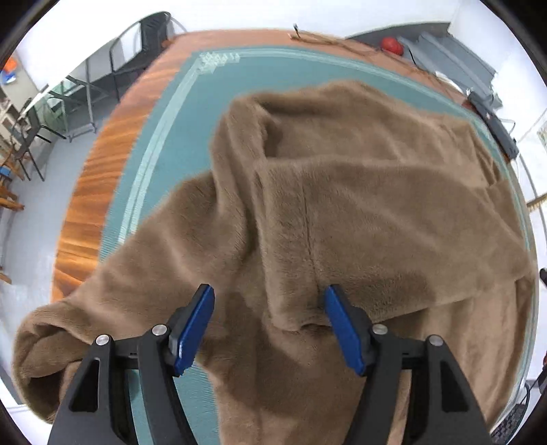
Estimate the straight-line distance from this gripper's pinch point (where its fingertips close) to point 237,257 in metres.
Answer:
0.03

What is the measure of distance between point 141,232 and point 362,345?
16.0 cm

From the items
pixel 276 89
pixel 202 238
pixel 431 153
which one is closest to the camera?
pixel 202 238

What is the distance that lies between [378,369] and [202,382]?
142 mm

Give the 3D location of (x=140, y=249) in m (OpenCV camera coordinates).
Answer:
(-0.097, 0.012, 0.138)

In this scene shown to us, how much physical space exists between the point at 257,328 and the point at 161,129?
239mm

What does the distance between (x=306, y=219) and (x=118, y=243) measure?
174 mm

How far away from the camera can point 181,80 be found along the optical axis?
0.810 feet

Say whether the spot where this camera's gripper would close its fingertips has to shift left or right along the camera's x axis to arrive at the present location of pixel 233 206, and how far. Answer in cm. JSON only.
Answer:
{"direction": "left", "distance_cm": 2.5}

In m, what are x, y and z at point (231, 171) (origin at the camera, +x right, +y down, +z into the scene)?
(-0.028, -0.046, 0.151)

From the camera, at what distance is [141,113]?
225 mm

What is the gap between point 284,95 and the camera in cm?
17.9

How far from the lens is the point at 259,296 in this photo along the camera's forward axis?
0.14 meters

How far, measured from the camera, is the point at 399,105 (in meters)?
0.19

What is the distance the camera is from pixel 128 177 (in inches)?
7.43

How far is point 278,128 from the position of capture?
178 mm

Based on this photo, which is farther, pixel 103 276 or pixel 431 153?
pixel 431 153

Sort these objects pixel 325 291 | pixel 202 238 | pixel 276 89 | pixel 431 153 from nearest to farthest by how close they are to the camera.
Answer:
1. pixel 325 291
2. pixel 202 238
3. pixel 431 153
4. pixel 276 89

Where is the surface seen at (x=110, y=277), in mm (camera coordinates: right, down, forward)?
(-123, 34, 127)

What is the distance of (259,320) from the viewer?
0.13 meters

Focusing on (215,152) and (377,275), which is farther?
(215,152)

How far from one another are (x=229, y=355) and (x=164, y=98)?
326mm

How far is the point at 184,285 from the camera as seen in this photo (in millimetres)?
133

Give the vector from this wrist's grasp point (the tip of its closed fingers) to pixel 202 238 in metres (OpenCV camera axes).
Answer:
(-0.046, -0.032, 0.009)

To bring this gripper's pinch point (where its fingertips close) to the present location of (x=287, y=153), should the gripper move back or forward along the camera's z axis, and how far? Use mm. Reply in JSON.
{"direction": "forward", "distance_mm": 41}

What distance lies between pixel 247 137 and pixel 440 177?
0.17m

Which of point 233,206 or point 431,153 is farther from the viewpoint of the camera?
point 431,153
